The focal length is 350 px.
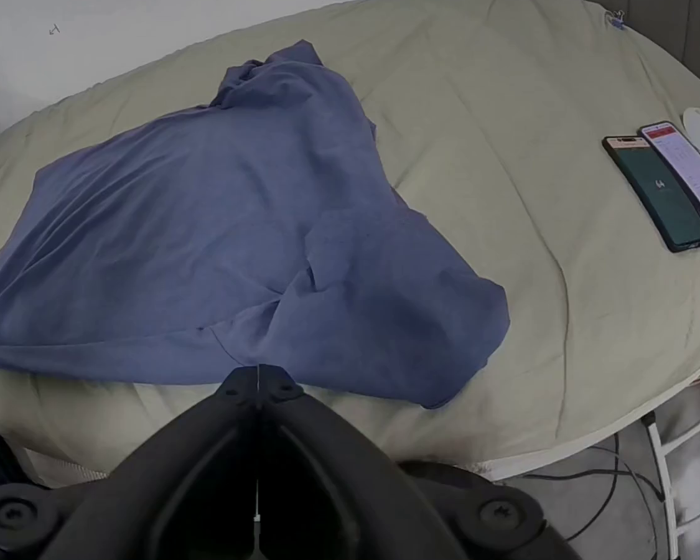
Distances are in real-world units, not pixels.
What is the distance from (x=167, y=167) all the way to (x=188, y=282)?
210 mm

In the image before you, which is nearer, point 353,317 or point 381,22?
point 353,317

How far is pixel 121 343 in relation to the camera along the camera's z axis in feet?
0.87

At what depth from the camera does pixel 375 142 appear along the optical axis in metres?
0.39

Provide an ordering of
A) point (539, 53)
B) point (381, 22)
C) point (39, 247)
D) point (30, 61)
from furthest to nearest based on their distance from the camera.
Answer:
1. point (30, 61)
2. point (381, 22)
3. point (539, 53)
4. point (39, 247)

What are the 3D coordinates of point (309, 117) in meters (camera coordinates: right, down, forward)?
(-0.044, -0.203, 0.409)

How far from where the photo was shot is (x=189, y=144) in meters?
0.43

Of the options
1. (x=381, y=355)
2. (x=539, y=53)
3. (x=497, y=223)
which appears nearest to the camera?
(x=381, y=355)

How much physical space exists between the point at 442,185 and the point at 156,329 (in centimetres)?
30.2

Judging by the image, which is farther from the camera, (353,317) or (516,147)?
(516,147)

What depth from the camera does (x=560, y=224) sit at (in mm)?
296

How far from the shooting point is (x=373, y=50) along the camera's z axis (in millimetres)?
546

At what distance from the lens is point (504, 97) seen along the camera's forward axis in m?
0.41

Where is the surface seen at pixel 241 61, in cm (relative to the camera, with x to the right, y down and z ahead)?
(-21.5, -46.6, 63.0)

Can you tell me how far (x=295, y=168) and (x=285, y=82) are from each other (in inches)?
6.19

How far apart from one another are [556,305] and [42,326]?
1.612 feet

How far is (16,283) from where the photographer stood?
1.006 ft

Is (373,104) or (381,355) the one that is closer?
(381,355)

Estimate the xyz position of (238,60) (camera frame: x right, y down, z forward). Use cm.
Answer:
(-22.6, -48.4, 64.6)

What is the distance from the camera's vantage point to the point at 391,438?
22.4cm

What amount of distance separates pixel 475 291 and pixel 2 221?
2.422 ft

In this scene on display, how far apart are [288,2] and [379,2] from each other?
34.6 centimetres

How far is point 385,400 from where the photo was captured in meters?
0.24
